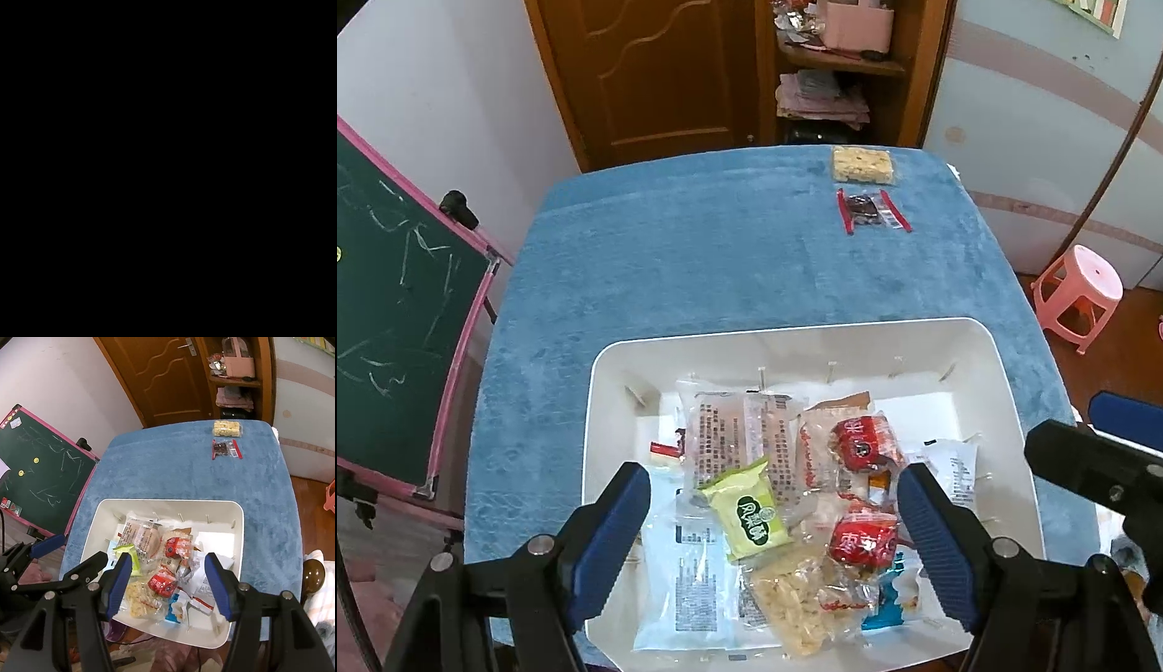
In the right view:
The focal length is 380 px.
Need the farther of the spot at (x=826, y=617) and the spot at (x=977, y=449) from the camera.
the spot at (x=977, y=449)
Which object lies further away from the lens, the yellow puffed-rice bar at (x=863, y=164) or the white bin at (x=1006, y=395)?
the yellow puffed-rice bar
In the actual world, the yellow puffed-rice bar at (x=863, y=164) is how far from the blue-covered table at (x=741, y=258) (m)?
around 0.231 meters
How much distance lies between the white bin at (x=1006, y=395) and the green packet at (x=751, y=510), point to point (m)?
around 0.204 meters
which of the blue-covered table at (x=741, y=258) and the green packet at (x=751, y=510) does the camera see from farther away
the blue-covered table
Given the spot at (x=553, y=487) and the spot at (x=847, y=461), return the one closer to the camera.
the spot at (x=847, y=461)
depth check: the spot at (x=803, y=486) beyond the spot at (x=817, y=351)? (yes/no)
no
